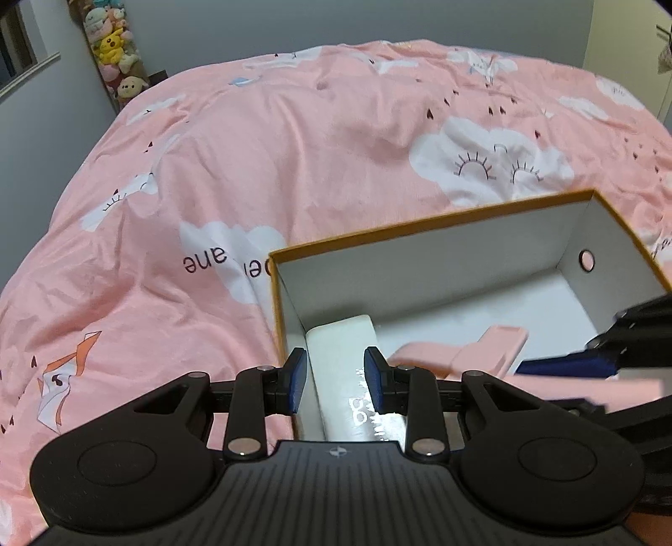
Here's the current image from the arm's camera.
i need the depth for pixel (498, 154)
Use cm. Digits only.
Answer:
34.8
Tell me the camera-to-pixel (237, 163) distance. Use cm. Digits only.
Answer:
32.0
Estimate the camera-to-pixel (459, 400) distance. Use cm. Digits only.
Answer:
9.0
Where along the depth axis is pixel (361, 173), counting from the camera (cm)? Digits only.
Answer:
34.3
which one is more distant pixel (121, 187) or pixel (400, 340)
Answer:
pixel (121, 187)
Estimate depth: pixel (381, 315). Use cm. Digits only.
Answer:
28.5
